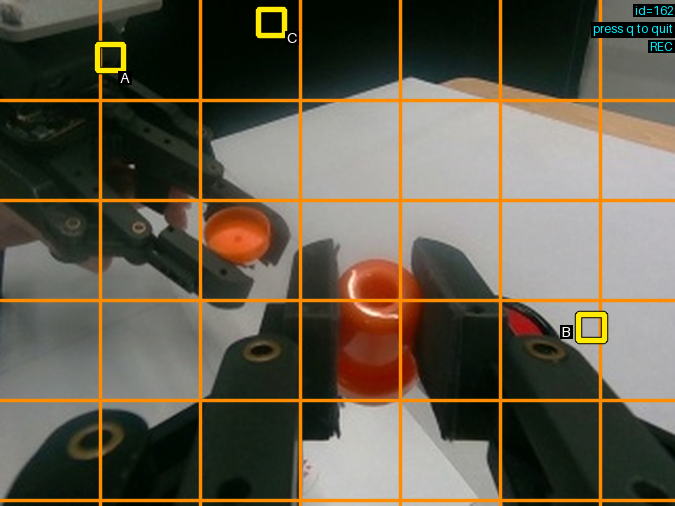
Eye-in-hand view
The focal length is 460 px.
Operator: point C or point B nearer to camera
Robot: point B
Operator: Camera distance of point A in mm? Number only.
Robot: 173
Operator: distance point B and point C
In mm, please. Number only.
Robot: 590
